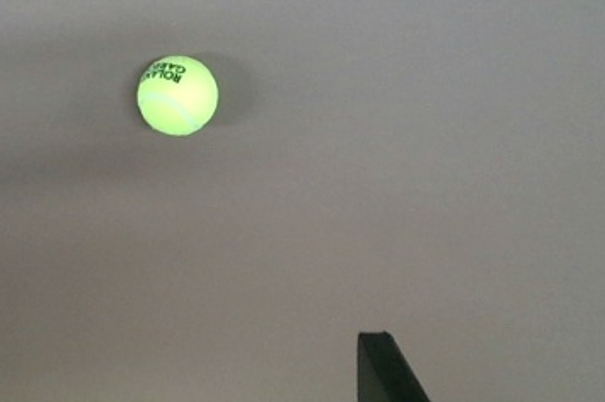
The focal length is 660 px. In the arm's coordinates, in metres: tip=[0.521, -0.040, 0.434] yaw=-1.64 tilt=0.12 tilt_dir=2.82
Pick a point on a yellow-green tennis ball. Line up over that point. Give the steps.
Yellow-green tennis ball: at (178, 89)
Spot straight below the gripper: (204, 56)
Offset right in the picture ~ -0.020 m
Offset up in the picture ~ -0.016 m
Picture right, in the arm's axes = (cos(yaw), sin(yaw)) = (cos(-1.64), sin(-1.64)) = (-0.069, -0.998)
Picture up, in the arm's axes = (-sin(yaw), cos(yaw)) = (0.998, -0.069)
Move = offset right * picture right + offset up * picture up = -0.020 * (-0.069, -0.998) + (-0.016) * (0.998, -0.069) = (-0.015, 0.021) m
Goal = tip + move = (0.521, -0.040) + (-0.015, 0.021) = (0.506, -0.019) m
Distance to move = sqrt((-0.015)**2 + 0.021**2) = 0.026 m
Lined up to begin with (within 0.02 m)? 0.026 >= 0.02, so no
